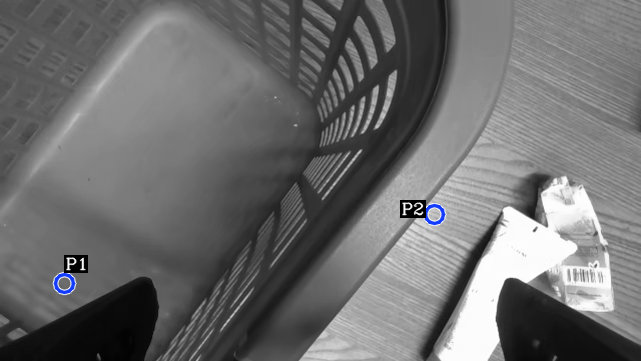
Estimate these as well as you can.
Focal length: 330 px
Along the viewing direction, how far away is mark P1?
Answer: approximately 36.2 cm
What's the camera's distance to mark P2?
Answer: approximately 38.1 cm
